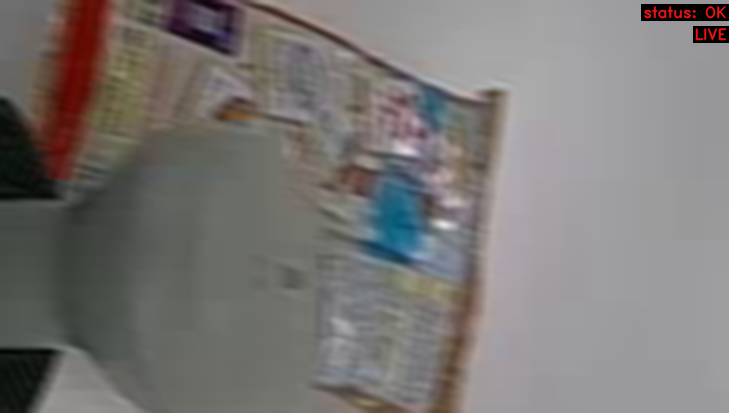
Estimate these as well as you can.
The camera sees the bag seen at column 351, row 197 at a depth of 0.349 m.
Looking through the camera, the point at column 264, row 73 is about 0.335 m away.
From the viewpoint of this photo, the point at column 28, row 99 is 0.334 m away.
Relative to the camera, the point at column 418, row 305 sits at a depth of 0.358 m.
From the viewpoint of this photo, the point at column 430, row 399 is 0.363 m away.
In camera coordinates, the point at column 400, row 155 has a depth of 0.365 m.
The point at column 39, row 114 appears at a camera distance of 0.314 m.
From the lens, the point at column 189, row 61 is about 0.319 m away.
